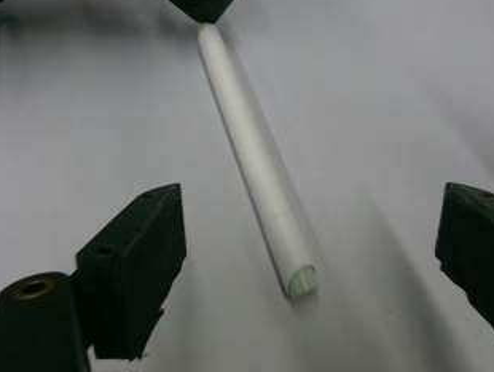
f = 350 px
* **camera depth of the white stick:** 13 centimeters.
